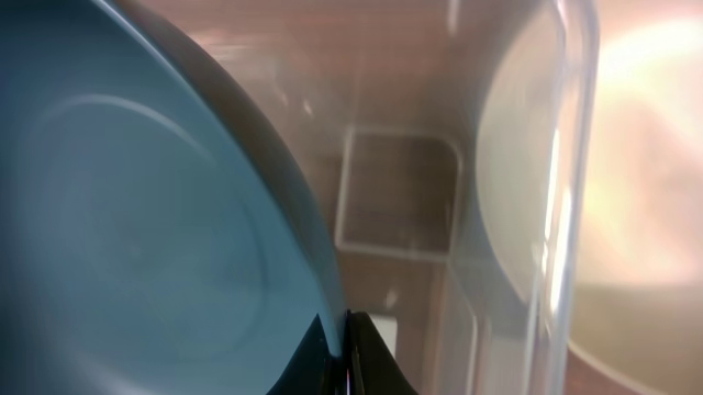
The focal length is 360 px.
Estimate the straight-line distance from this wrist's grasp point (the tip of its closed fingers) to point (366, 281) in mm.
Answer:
129

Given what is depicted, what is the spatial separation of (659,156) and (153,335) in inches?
10.32

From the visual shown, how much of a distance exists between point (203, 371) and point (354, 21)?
21.6 centimetres

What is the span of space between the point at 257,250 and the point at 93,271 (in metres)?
0.07

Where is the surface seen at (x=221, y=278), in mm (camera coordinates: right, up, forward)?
(-46, -29, 128)

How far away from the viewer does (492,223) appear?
20.8cm

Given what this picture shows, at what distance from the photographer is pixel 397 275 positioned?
21.9 cm

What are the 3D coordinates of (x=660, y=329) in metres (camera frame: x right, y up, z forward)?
(0.165, -0.070, 0.186)

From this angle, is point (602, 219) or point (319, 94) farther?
point (319, 94)

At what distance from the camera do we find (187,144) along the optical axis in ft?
0.38

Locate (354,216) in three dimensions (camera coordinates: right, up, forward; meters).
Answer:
(0.004, -0.013, 0.224)

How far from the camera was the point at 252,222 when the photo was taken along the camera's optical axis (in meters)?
0.12

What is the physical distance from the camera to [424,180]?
0.22 meters

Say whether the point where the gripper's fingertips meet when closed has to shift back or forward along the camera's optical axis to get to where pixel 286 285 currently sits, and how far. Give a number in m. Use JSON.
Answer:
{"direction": "forward", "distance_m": 0.026}

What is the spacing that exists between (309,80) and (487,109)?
0.377 feet

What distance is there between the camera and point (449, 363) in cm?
20.9

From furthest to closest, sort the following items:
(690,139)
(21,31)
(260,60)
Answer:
(260,60), (690,139), (21,31)

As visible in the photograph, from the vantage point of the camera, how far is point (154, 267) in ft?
0.43

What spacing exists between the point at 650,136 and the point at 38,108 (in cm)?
28.0

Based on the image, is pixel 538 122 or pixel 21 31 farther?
pixel 538 122

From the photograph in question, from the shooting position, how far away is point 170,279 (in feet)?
0.43

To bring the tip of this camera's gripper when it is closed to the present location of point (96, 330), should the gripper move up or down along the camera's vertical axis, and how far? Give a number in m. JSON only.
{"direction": "down", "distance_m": 0.021}

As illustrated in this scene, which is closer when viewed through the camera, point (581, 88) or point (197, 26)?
point (581, 88)

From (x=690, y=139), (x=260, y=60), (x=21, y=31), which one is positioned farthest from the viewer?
(x=260, y=60)

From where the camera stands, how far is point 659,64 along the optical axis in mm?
189

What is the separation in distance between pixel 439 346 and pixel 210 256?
0.15 meters

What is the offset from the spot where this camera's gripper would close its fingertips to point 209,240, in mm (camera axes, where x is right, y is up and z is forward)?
(-48, 19, 29)
